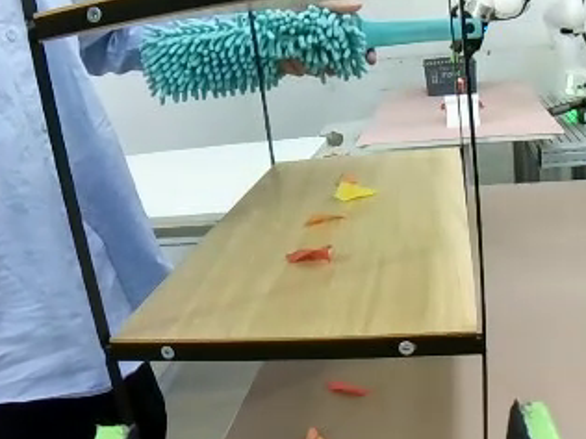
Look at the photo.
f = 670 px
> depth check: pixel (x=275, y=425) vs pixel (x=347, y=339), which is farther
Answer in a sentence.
As for pixel (x=275, y=425) and pixel (x=347, y=339), the farther away is pixel (x=275, y=425).
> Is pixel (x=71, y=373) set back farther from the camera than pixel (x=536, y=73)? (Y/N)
N
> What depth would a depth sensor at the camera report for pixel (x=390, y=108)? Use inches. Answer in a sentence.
The camera depth at pixel (x=390, y=108) is 91.9 inches.
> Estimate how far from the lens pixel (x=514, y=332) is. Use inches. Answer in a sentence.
The camera is separated from pixel (x=514, y=332) by 24.3 inches.
